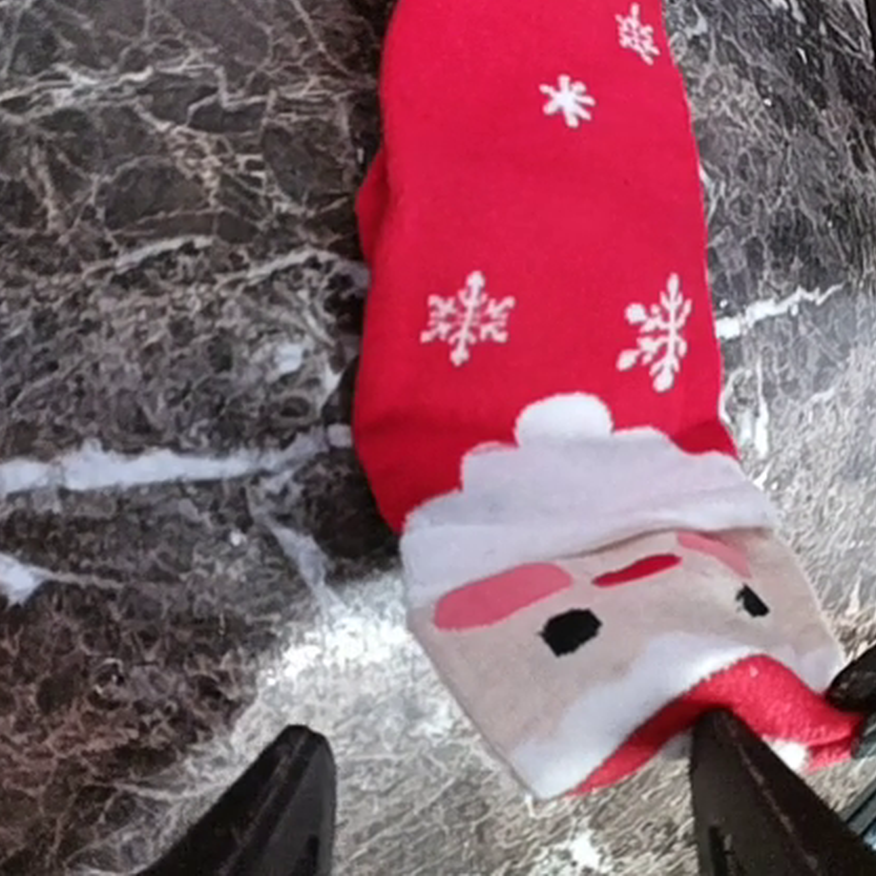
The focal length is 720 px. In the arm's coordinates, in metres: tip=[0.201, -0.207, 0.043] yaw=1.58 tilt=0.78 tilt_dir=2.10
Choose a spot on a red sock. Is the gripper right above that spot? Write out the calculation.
Red sock: at (606, 591)
Spot straight below the gripper: (512, 750)
Gap right in the image ≈ 0.017 m
Gap up in the image ≈ 0.020 m
Image right, in the arm's axes = (cos(yaw), sin(yaw)) = (cos(1.58), sin(1.58)) = (-0.009, 1.000)
Image up, in the arm's axes = (-sin(yaw), cos(yaw)) = (-1.000, -0.009)
Move = gap right × image right + gap up × image up = 0.017 × (-0.009, 1.000) + 0.020 × (-1.000, -0.009) = (-0.020, 0.017) m
Goal = tip + move = (0.201, -0.207) + (-0.020, 0.017) = (0.181, -0.190) m
Distance to move = √((-0.020)² + 0.017²) = 0.026 m
Lined up (within 0.02 m)? 0.026 ≥ 0.02, so no
